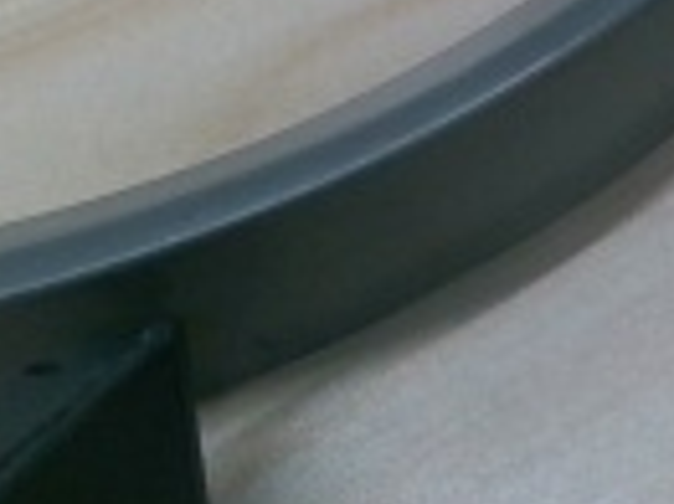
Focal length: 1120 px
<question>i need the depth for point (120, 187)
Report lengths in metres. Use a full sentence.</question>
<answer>Measured from the camera, point (120, 187) is 0.125 m away.</answer>
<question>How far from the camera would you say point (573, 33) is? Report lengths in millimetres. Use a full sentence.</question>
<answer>The distance between the lens and point (573, 33) is 97 mm.</answer>
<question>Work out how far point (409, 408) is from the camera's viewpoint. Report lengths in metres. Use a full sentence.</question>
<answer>In camera coordinates, point (409, 408) has a depth of 0.106 m.</answer>
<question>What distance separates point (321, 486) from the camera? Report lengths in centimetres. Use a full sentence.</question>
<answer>Along the camera's viewing axis, point (321, 486) is 10.4 cm out.</answer>
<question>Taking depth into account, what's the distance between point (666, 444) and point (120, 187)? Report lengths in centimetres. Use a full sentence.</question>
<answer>Taking depth into account, point (666, 444) and point (120, 187) are 6.2 cm apart.</answer>
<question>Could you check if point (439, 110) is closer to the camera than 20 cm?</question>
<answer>yes</answer>
